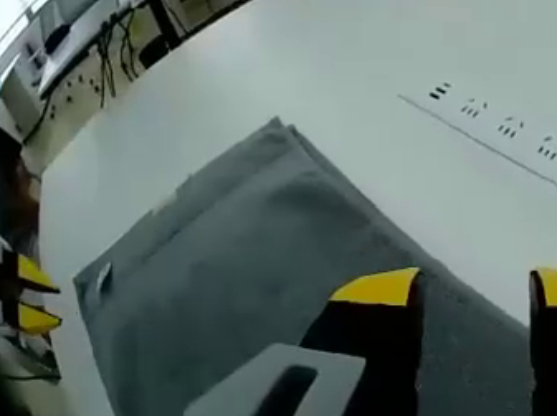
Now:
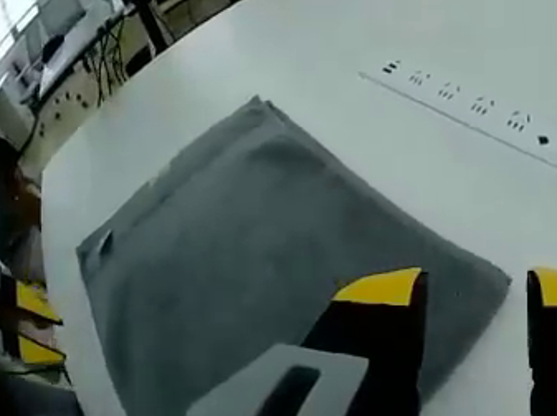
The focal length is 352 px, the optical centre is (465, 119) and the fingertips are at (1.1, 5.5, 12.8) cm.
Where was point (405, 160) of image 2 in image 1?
[457, 213]
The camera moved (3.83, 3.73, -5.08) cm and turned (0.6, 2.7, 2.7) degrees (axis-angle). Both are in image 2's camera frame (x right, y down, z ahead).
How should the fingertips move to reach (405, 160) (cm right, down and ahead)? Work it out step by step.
Same point in image 1: (457, 213)
Lens distortion: small
With the camera's turn undone = (457, 213) rotated by (-0.6, -2.7, -2.7) degrees = (445, 218)
Parallax in y = 218 - 160 = 58 px
Pixels from centre = 218 - 119 = 99 px
Depth = (focal length * move down - pixels from centre * move ahead) / parallax = (352 * 3.73 - 99 * (-5.08)) / 58 = (1312.96 - (-502.92)) / 58 = 1815.88 / 58 = 31.3 cm
Right of the camera: about -5.4 cm
Down from the camera: about 3.8 cm
Offset = (right, down, depth) - fingertips = (-5.4, 3.8, 31.3) - (1.1, 5.5, 12.8) = (-6.5, -1.7, 18.5) cm
Would the fingertips close on that exact spot? no
